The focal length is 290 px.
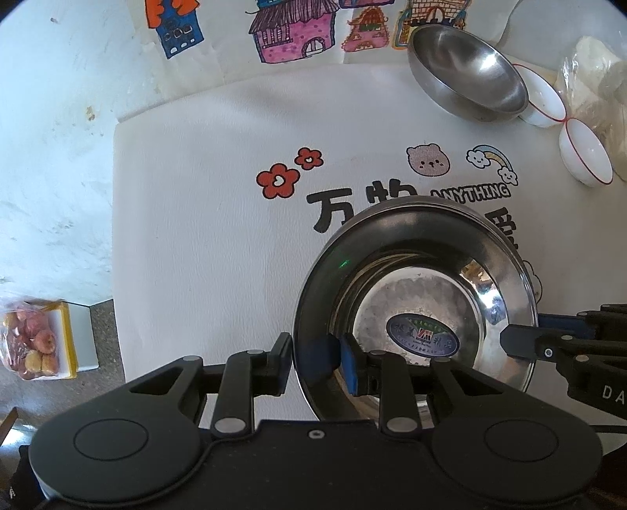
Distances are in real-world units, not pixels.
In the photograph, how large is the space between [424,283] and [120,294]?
0.229m

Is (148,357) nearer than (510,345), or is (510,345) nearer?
(510,345)

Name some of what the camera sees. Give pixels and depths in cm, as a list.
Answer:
- steel plate (415,298): 17.2 cm
- printed worktop (204,220): 21.5 cm

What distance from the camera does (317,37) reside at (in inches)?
8.69

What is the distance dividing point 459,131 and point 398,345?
0.214m

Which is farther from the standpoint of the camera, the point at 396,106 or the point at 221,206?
the point at 396,106

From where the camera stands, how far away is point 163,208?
8.51 inches

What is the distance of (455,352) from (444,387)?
110mm

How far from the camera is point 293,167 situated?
22.6 centimetres

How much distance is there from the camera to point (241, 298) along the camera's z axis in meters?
0.202

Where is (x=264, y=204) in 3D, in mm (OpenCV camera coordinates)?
(-40, -48, 218)

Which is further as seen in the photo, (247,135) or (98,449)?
(247,135)

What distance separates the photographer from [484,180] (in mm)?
229

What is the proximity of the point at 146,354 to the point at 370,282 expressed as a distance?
0.565ft

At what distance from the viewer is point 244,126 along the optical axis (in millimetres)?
234

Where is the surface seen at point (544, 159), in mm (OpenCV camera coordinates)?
(256, -122, 240)

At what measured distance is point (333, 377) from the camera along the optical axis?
153mm

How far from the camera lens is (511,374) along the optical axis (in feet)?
0.481
